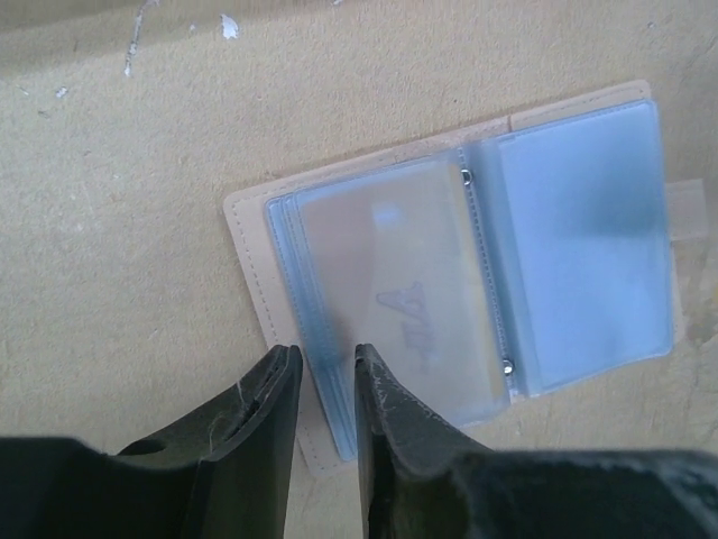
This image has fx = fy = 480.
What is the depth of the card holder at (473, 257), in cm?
17.6
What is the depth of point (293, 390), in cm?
14.1
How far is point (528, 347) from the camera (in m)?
0.176
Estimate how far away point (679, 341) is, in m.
0.199
